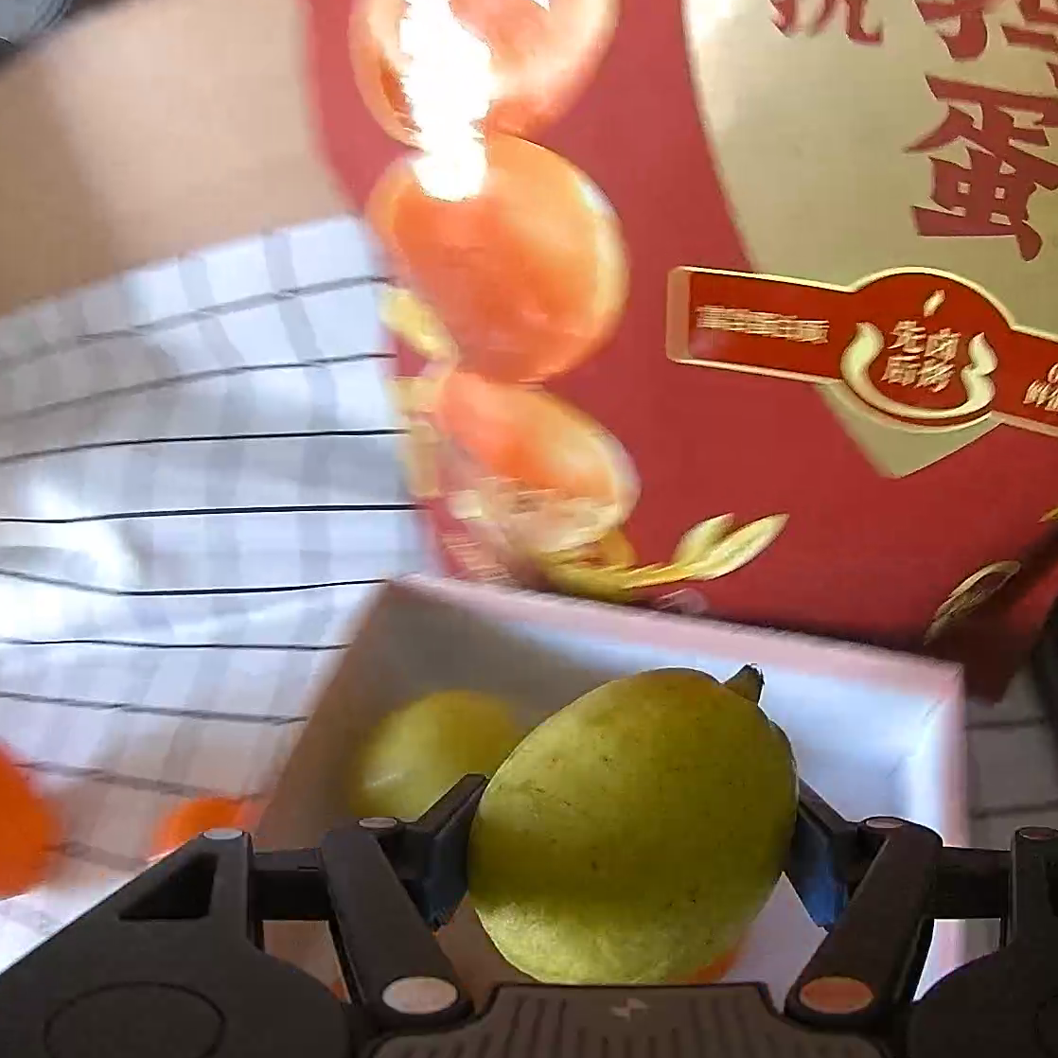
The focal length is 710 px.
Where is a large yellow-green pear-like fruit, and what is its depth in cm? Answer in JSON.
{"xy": [635, 826], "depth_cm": 9.8}
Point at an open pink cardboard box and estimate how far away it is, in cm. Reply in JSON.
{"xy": [938, 731], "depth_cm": 20.3}
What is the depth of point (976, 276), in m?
0.132
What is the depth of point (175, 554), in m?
0.288
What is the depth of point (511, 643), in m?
0.236
